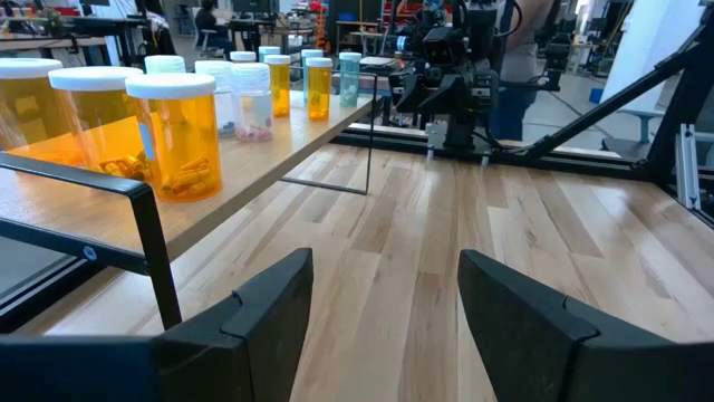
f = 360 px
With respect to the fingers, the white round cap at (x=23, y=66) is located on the left.
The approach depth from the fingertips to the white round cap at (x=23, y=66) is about 0.127 meters.
